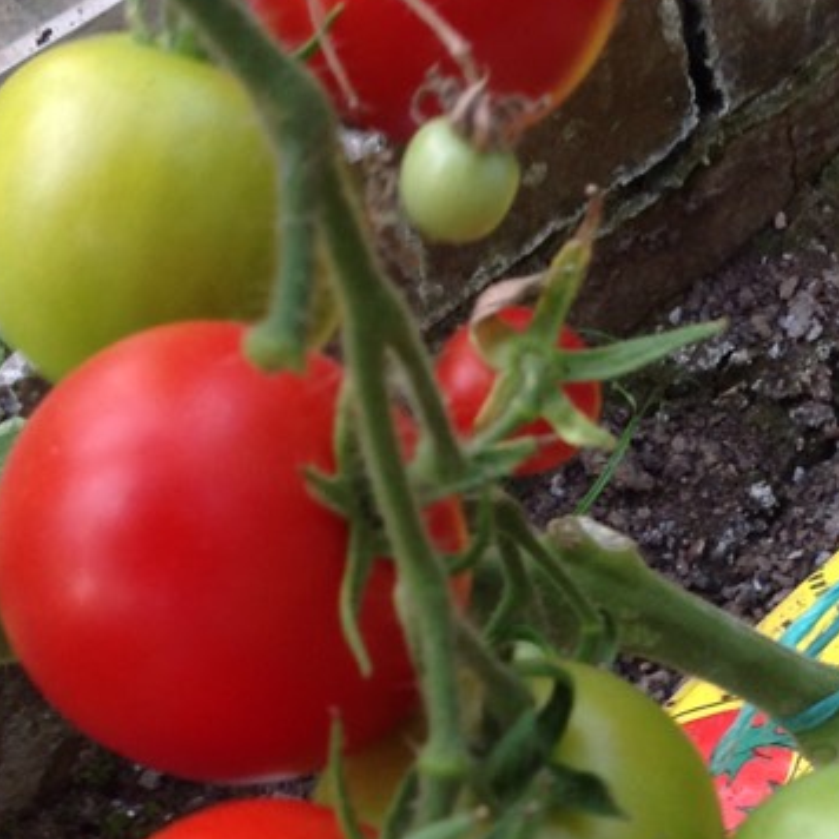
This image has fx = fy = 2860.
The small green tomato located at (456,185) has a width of 0.015 m.
